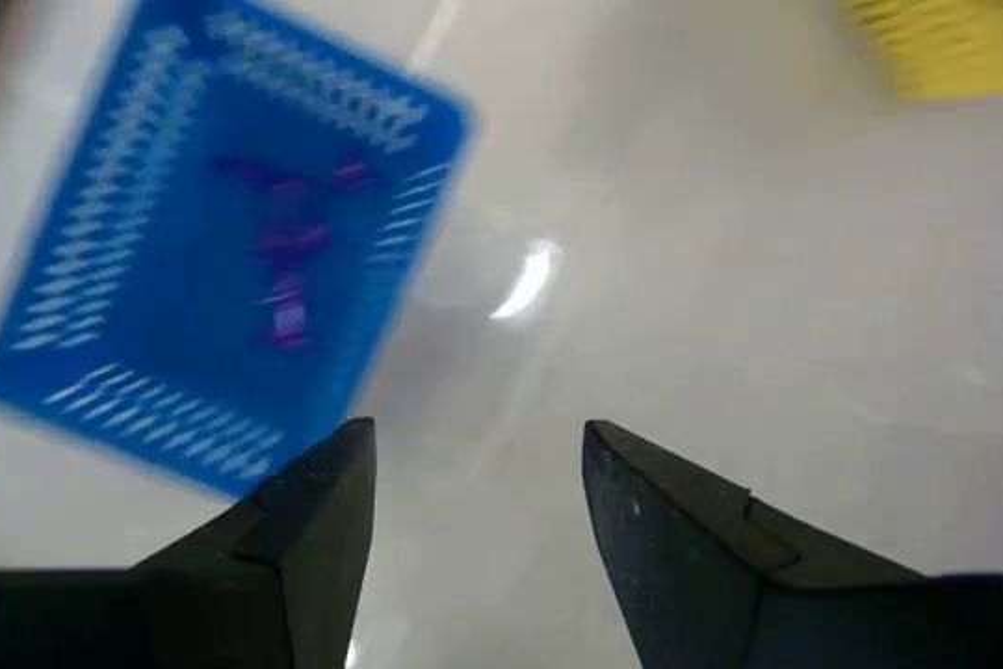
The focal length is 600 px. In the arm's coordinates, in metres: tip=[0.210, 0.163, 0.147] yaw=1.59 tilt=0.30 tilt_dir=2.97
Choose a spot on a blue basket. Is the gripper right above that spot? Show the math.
Blue basket: at (233, 233)
Spot straight below the gripper: (431, 367)
Offset right in the image: about -0.081 m
Offset up in the image: about 0.057 m
Image right, in the arm's axes = (cos(yaw), sin(yaw)) = (cos(1.59), sin(1.59)) = (-0.019, 1.000)
Image up, in the arm's axes = (-sin(yaw), cos(yaw)) = (-1.000, -0.019)
Move = offset right * image right + offset up * image up = -0.081 * (-0.019, 1.000) + 0.057 * (-1.000, -0.019) = (-0.055, -0.082) m
Goal = tip + move = (0.210, 0.163) + (-0.055, -0.082) = (0.155, 0.081) m
Distance to move = sqrt((-0.055)^2 + (-0.082)^2) = 0.099 m
Lined up (within 0.02 m)? 0.099 >= 0.02, so no
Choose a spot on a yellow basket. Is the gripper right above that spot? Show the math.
Yellow basket: at (944, 38)
Spot straight below the gripper: (431, 367)
Offset right in the image: about 0.203 m
Offset up in the image: about 0.132 m
Image right, in the arm's axes = (cos(yaw), sin(yaw)) = (cos(1.59), sin(1.59)) = (-0.019, 1.000)
Image up, in the arm's axes = (-sin(yaw), cos(yaw)) = (-1.000, -0.019)
Move = offset right * image right + offset up * image up = 0.203 * (-0.019, 1.000) + 0.132 * (-1.000, -0.019) = (-0.136, 0.200) m
Goal = tip + move = (0.210, 0.163) + (-0.136, 0.200) = (0.074, 0.363) m
Distance to move = sqrt((-0.136)^2 + 0.200^2) = 0.242 m
Lined up (within 0.02 m)? 0.242 >= 0.02, so no
